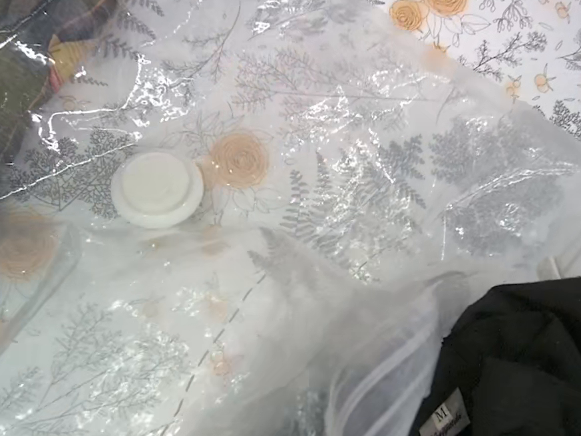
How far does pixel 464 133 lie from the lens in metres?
0.35

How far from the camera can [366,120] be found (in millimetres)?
341

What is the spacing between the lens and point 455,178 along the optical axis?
33.6 centimetres

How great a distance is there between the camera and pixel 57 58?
0.965 ft

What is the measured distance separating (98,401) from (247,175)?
167mm

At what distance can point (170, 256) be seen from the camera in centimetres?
30.6

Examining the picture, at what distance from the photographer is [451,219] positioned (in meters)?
0.33

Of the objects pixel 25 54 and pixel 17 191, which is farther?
pixel 17 191

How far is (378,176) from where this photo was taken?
0.33 metres

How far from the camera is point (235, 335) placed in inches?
11.68

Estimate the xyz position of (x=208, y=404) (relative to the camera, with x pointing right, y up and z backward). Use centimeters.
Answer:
(-5.1, -11.3, -28.5)

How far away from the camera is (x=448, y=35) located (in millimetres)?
365

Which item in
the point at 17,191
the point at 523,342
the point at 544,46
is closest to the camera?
the point at 523,342

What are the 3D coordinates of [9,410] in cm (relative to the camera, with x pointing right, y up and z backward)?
(-16.7, -11.0, -27.7)

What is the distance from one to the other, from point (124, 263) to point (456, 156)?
0.25 meters

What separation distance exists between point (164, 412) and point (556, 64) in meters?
0.39

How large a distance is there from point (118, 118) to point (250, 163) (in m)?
0.09

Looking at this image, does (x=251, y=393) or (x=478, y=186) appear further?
(x=478, y=186)

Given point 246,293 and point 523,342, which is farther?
point 246,293

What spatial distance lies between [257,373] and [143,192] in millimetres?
136

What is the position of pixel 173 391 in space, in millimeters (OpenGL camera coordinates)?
(-73, -105, -286)

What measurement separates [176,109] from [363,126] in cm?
13.3

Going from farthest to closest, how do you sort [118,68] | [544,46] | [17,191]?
[544,46], [118,68], [17,191]
